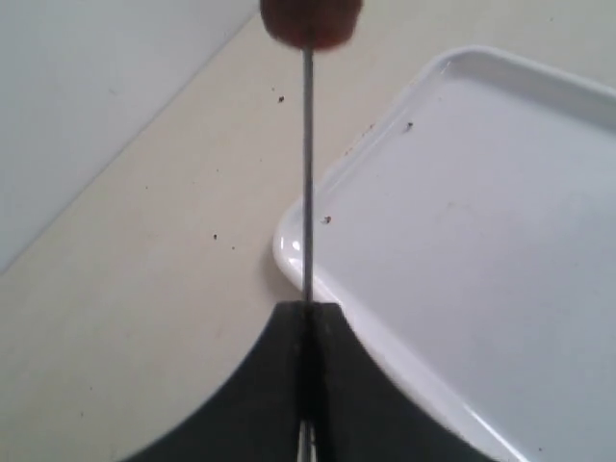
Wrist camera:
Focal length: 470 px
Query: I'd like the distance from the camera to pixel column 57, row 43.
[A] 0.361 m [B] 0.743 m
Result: [A] 0.361 m
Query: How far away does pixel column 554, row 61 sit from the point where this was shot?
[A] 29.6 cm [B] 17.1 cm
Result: [A] 29.6 cm
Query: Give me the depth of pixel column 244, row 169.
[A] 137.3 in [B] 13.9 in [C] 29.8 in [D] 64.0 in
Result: [B] 13.9 in
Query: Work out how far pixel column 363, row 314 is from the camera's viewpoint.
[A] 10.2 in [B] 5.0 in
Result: [A] 10.2 in
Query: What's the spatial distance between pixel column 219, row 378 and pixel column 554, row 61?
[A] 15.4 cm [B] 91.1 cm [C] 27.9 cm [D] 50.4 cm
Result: [C] 27.9 cm
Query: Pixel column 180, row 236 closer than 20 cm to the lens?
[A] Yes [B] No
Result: [B] No
